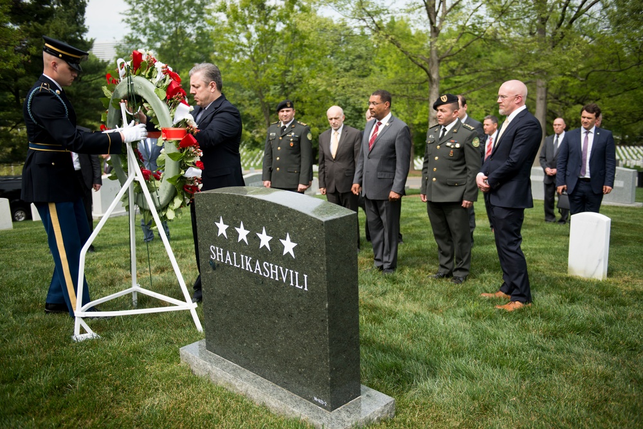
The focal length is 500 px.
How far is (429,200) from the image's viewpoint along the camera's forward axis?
5.83 meters

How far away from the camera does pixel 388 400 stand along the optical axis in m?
2.91

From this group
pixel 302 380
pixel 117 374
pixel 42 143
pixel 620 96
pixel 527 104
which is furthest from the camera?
pixel 527 104

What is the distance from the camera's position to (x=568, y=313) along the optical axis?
4.43 meters

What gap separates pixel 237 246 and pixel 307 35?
1794 cm

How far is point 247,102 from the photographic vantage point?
2412 centimetres

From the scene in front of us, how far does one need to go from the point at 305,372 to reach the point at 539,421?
1.35m

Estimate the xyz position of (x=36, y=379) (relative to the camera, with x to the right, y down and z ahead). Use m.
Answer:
(-1.90, 1.10, 3.32)

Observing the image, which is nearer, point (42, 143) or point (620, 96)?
point (42, 143)

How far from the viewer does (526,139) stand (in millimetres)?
4562

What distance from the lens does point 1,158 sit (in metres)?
18.9

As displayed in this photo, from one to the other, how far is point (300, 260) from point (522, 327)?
2.41m

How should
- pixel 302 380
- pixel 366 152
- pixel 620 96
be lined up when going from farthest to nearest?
pixel 620 96
pixel 366 152
pixel 302 380

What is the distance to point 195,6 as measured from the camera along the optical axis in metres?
30.4

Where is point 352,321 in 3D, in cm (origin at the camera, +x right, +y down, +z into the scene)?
(17, 60, 278)

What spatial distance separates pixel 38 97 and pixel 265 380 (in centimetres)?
293

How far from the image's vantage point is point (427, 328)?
4.15m

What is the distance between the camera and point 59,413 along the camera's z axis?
2.97 meters

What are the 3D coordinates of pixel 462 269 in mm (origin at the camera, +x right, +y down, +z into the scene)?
(1628, 631, 5746)

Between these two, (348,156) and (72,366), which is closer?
(72,366)

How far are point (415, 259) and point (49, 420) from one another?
16.0 feet

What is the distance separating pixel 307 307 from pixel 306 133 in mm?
5245

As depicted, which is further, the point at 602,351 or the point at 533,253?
the point at 533,253
